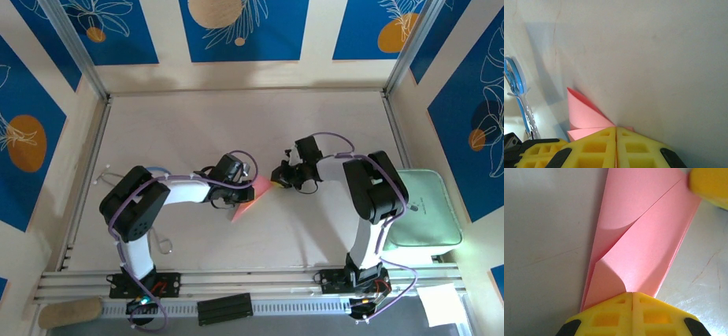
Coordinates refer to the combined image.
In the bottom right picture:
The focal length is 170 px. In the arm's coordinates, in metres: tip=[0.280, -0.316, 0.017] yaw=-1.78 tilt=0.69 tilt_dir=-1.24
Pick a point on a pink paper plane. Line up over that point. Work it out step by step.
Pink paper plane: pixel (642, 235)
Where the gripper would land: (629, 299)
Offset right in the picture ≈ 0.009 m
Offset up in the picture ≈ 0.037 m
Picture right, in the arm's axes = (cos(yaw), sin(yaw)) = (cos(-1.78), sin(-1.78)) = (-0.208, -0.978)
Picture up, in the arm's axes = (-sin(yaw), cos(yaw)) = (0.978, -0.208)
Move = offset right × picture right + offset up × picture up = 0.009 × (-0.208, -0.978) + 0.037 × (0.978, -0.208) = (0.034, -0.016) m
New position = tip + move = (0.280, -0.316) + (0.034, -0.016) = (0.314, -0.332) m
Length of the move = √(0.034² + (-0.016)²) = 0.038 m
Lined up to begin with (within 0.02 m)? 0.038 ≥ 0.02, so no
